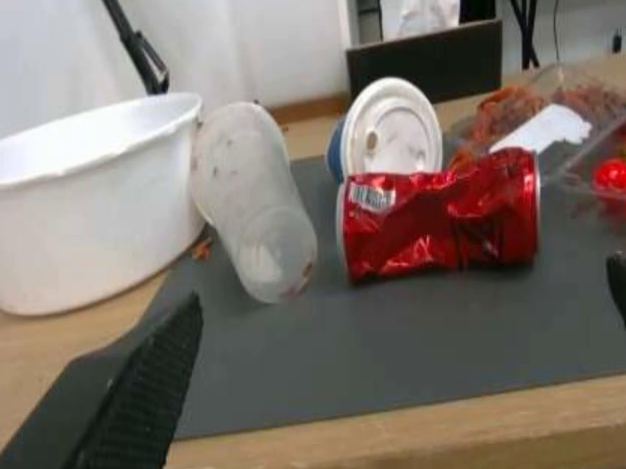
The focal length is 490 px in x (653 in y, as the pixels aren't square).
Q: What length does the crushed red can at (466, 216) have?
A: 12.9 cm
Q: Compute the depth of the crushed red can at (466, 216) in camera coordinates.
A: 32.2 cm
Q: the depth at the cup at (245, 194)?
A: 34.7 cm
